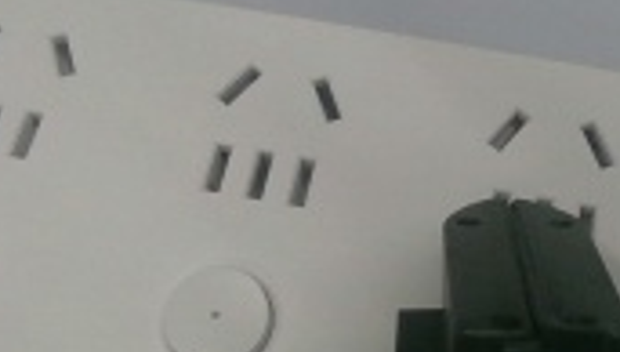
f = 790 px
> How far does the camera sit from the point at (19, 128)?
Around 125 millimeters.
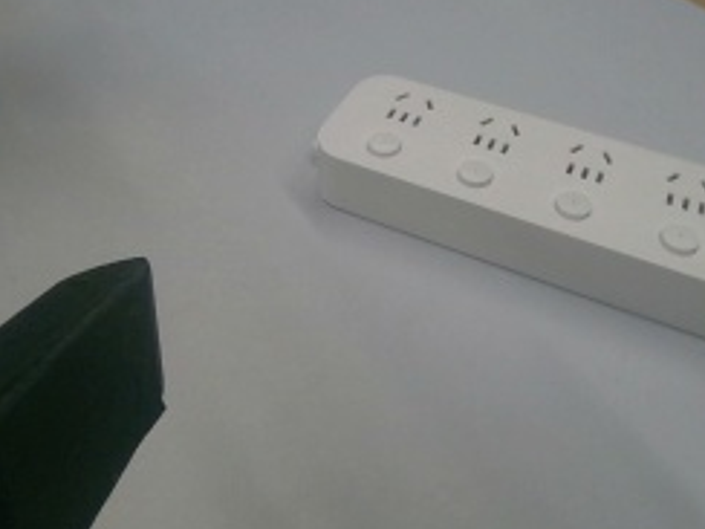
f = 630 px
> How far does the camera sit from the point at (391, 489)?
Around 209 millimeters.
